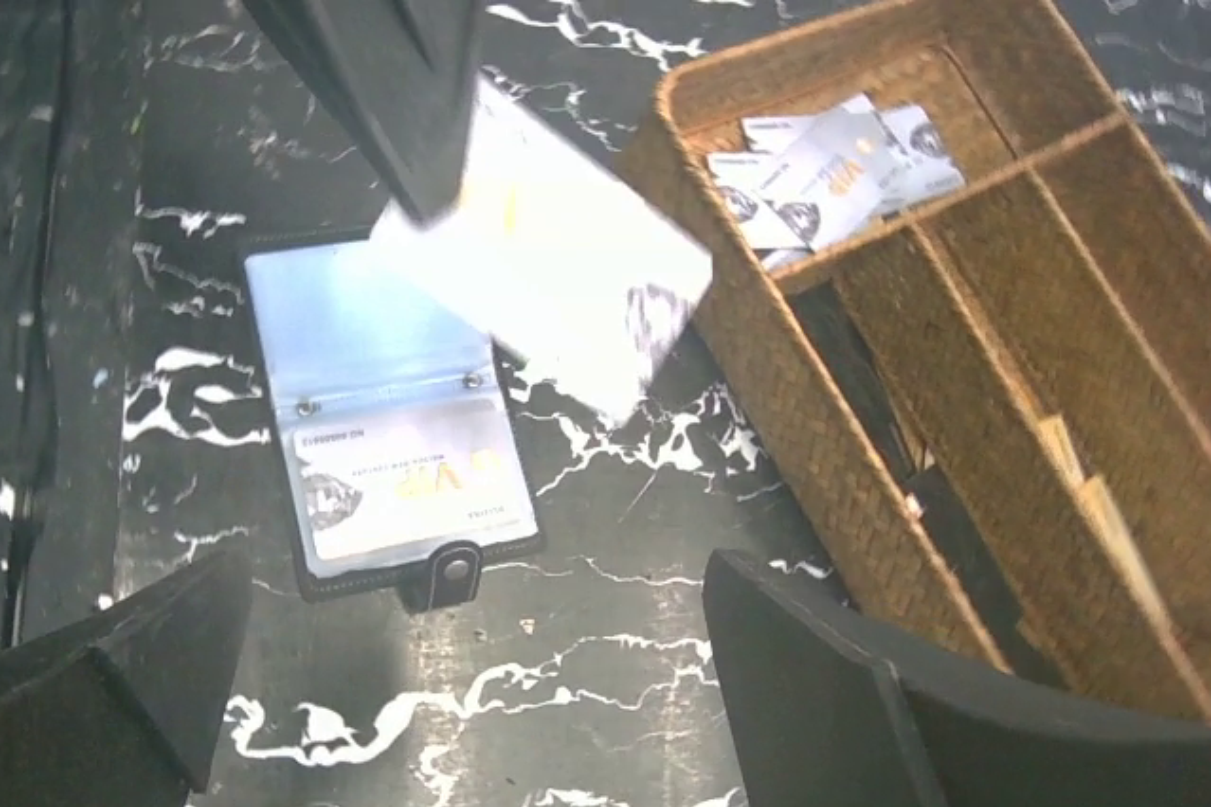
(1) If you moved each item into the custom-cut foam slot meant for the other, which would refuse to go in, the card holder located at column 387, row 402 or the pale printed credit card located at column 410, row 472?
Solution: the card holder
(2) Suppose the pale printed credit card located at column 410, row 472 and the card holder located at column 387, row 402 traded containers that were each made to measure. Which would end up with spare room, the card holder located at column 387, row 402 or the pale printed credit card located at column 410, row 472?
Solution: the pale printed credit card
